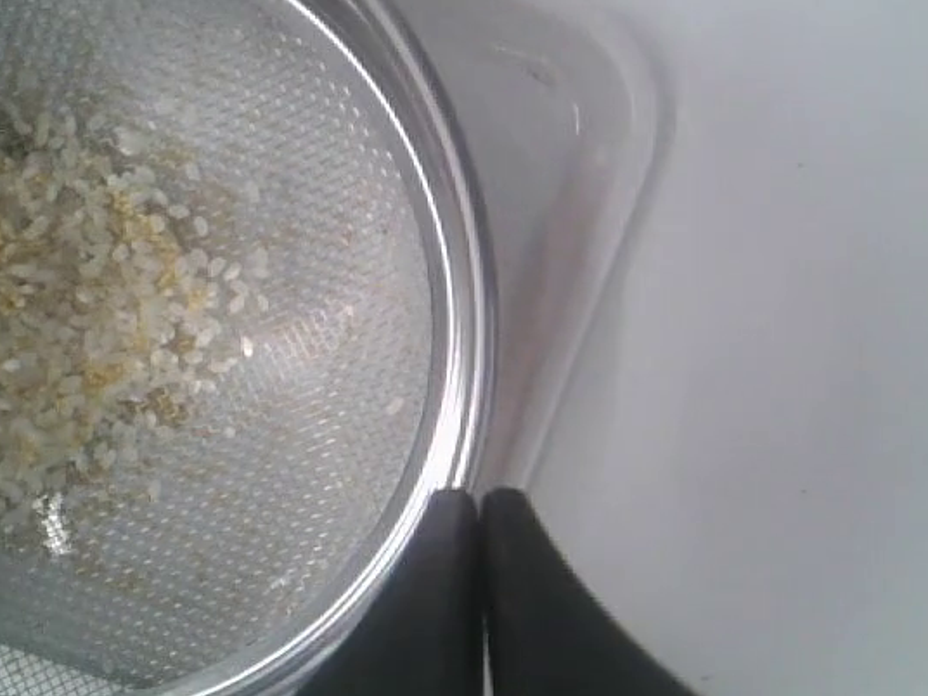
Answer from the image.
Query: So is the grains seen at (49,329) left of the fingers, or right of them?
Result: left
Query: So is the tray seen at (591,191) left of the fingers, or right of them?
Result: right
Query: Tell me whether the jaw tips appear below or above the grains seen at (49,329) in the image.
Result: below
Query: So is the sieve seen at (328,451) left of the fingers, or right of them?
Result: left
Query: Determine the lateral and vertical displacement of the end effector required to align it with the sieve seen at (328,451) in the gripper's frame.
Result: left: 3.3 cm and down: 2.5 cm
